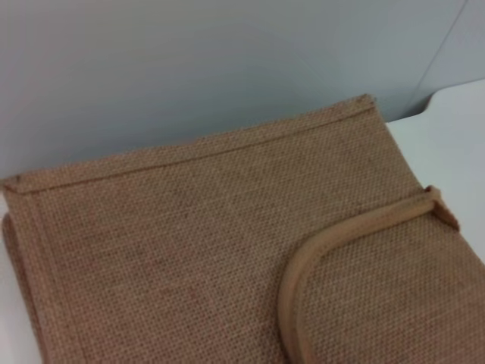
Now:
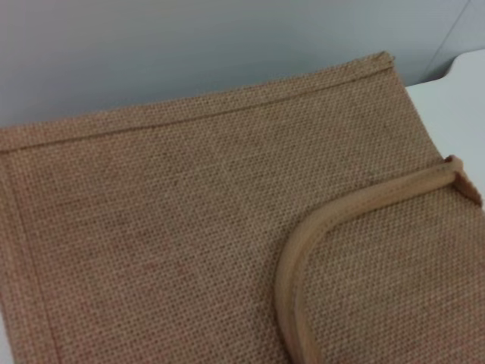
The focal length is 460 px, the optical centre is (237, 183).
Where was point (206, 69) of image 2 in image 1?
[208, 111]
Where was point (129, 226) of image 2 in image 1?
[147, 255]
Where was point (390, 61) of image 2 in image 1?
[372, 102]
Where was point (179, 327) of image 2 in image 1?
[194, 345]
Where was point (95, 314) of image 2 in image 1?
[120, 335]
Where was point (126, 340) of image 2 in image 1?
[149, 358]
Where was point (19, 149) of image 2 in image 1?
[48, 189]
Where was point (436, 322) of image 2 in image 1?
[421, 336]
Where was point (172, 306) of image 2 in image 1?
[187, 327]
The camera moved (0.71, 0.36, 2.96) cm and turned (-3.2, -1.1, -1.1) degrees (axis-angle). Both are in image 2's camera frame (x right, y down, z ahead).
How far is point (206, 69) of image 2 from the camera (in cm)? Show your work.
In image 1: (208, 111)
Lens distortion: small
Corrected for the turn = (208, 111) rotated by (3.2, 1.1, 1.1) degrees = (218, 84)
Shift in y = 84 - 69 = 15 px
Pixels from centre = 84 - 183 = -99 px
Depth = (focal length · move down - pixels from centre · move ahead) / shift = (460 · 0.36 - (-99) · 2.96) / 15 = (165.6 - (-293.04)) / 15 = 458.64 / 15 = 30.6 cm
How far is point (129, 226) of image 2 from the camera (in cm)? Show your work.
In image 1: (147, 255)
Lens distortion: small
Corrected for the turn = (147, 255) rotated by (3.2, 1.1, 1.1) degrees = (156, 227)
Shift in x = 156 - 129 = 27 px
Pixels from centre = 156 - 237 = -81 px
Depth = (focal length · move right - pixels from centre · move ahead) / shift = (460 · 0.71 - (-81) · 2.96) / 27 = (326.6 - (-239.76)) / 27 = 566.36 / 27 = 21.0 cm
